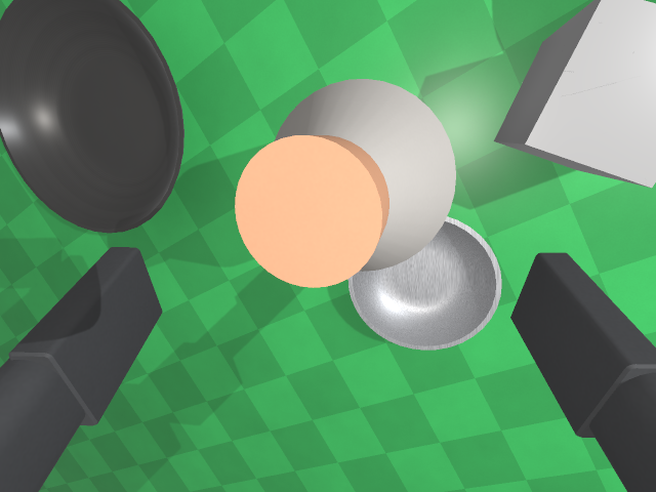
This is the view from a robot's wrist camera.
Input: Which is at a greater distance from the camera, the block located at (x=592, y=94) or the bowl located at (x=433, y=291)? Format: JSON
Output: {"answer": "bowl"}
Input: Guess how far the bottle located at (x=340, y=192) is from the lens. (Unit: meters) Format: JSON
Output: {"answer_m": 0.064}
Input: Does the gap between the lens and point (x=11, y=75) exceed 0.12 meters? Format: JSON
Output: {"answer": true}
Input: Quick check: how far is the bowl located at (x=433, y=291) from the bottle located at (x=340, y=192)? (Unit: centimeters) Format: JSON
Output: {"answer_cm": 19.1}
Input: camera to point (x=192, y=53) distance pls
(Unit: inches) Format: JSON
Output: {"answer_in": 9.3}
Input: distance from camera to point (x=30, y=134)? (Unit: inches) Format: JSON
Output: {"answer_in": 10.6}
